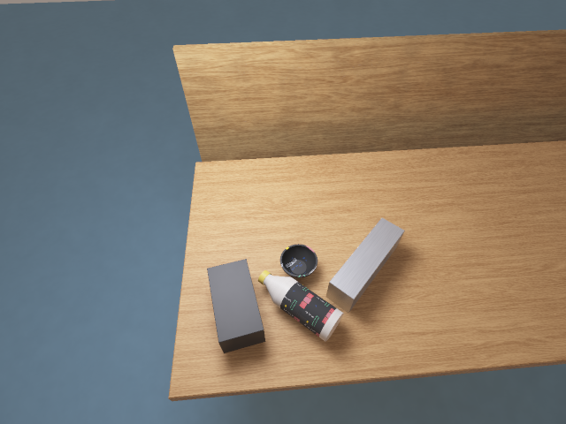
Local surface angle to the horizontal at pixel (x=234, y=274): 0 deg
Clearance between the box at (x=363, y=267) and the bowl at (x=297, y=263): 2 inches
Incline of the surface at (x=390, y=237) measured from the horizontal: 0 deg
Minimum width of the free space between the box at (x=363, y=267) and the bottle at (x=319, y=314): 1 inch
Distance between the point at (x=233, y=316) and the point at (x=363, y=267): 11 inches
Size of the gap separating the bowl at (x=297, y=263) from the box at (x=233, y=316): 3 inches
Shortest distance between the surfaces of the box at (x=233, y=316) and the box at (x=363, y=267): 6 inches
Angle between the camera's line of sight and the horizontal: 51 deg
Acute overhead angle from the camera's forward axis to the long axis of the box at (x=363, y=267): 40 deg
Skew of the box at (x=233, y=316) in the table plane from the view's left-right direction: 74 deg
